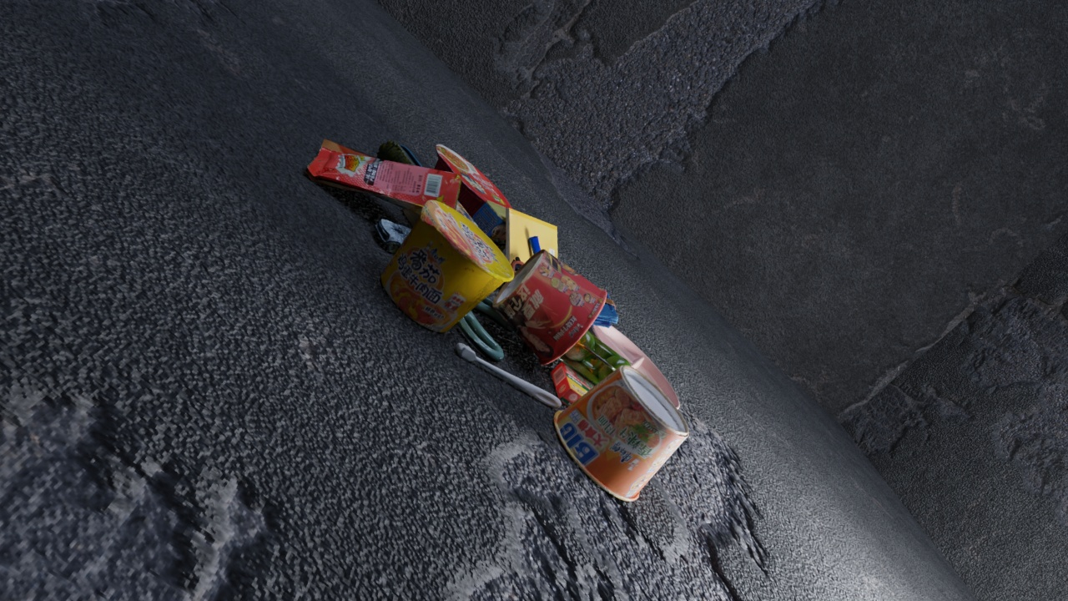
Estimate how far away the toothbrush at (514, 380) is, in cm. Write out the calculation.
Edges: (455, 346), (561, 406)
Real size parallel to the image plane ≈ 15.4 cm
Size in the image = √((561 - 455)² + (406 - 346)²) = 122 px
Focal length ≈ 770 px
Distance from the camera = focal length × real size / size in the image = 770 × 15.4 / 122 = 97.2 cm
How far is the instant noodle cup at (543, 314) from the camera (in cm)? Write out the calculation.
Edges: (605, 290), (539, 361)
Real size parallel to the image plane ≈ 13.5 cm
Size in the image = √((605 - 539)² + (361 - 290)²) = 97 px
Distance from the camera = focal length × real size / size in the image = 770 × 13.5 / 97 = 107.2 cm
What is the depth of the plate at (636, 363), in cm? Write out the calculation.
Edges: (593, 326), (679, 402)
Real size parallel to the image plane ≈ 21.5 cm
Size in the image = √((679 - 593)² + (402 - 326)²) = 115 px
Distance from the camera = focal length × real size / size in the image = 770 × 21.5 / 115 = 144.0 cm
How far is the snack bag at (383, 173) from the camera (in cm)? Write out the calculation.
Edges: (311, 161), (457, 200)
Real size parallel to the image plane ≈ 21.0 cm
Size in the image = √((457 - 311)² + (200 - 161)²) = 151 px
Distance from the camera = focal length × real size / size in the image = 770 × 21.0 / 151 = 107.1 cm
